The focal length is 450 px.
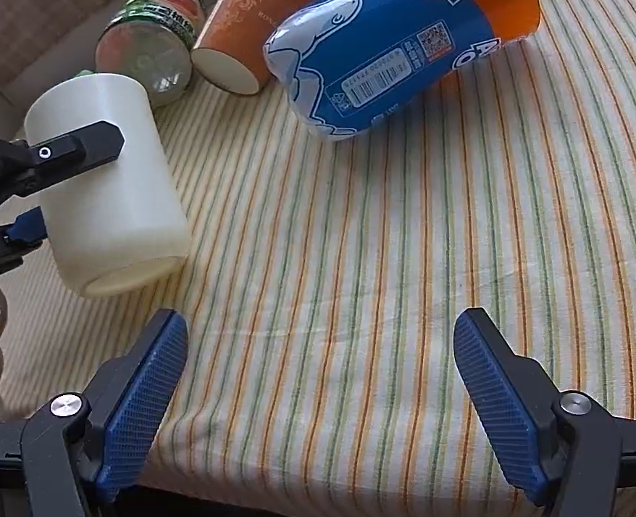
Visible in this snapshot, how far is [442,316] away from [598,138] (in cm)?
9.8

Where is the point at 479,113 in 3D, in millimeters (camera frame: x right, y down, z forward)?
(74, -65, 187)

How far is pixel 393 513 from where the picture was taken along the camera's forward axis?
14.0 cm

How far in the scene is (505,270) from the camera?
0.151 metres

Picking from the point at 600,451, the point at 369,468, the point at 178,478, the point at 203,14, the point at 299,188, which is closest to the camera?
the point at 600,451

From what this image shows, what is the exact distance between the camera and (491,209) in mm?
164

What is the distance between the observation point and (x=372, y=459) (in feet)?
0.465

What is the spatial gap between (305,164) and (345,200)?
1.46 inches

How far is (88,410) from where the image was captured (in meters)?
0.074

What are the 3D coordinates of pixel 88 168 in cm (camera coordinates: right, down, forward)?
(-9.8, -3.5, 16.9)

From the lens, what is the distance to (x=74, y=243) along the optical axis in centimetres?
17.8

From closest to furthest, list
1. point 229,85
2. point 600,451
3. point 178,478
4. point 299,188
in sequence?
point 600,451 → point 178,478 → point 299,188 → point 229,85

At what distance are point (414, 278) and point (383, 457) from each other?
6.8 cm

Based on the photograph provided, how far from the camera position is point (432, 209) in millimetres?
178

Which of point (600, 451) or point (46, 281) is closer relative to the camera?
point (600, 451)

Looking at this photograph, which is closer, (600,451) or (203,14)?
(600,451)

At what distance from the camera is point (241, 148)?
25.6 cm

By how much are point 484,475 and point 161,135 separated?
0.982 ft

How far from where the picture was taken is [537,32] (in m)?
0.193

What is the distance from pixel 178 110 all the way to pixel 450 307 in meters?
0.260

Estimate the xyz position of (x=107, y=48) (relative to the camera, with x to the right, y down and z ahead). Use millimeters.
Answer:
(-159, -151, 280)

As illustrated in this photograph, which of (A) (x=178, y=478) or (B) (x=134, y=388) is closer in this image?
(B) (x=134, y=388)

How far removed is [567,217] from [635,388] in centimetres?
6.8
